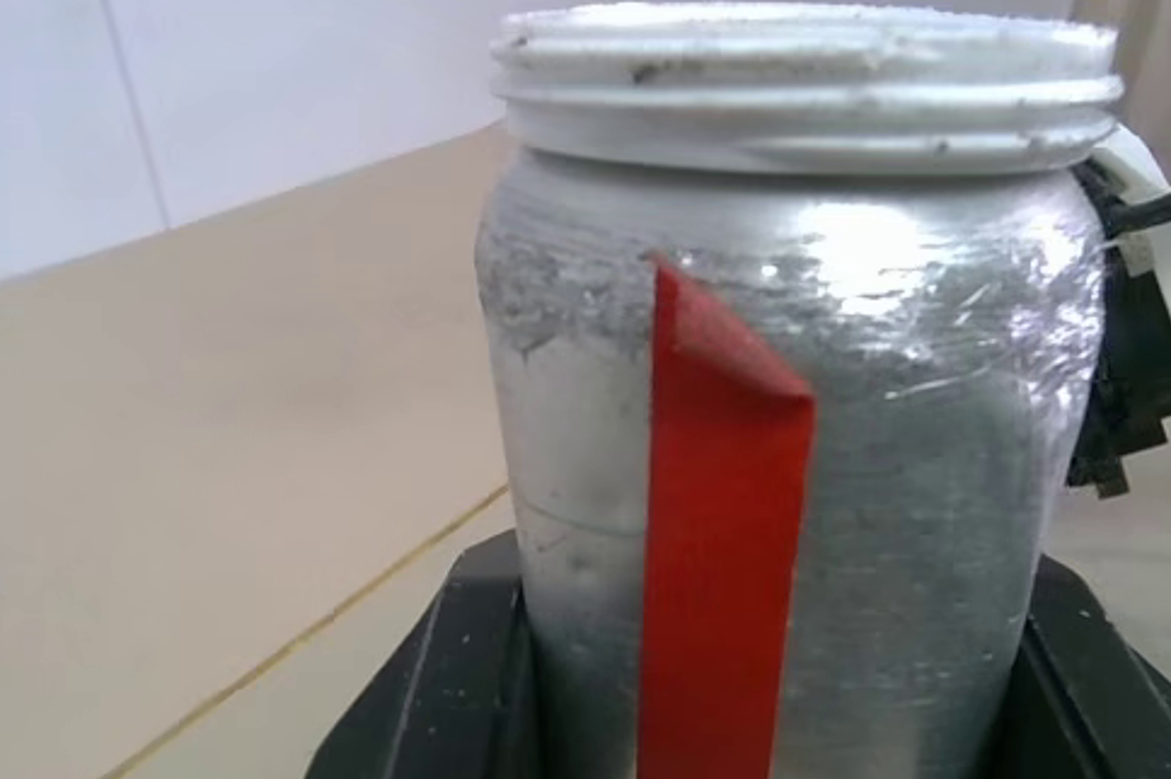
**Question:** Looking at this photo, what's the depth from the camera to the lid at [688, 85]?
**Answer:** Close to 5.5 cm.

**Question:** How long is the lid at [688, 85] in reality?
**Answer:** 4.0 cm or so.

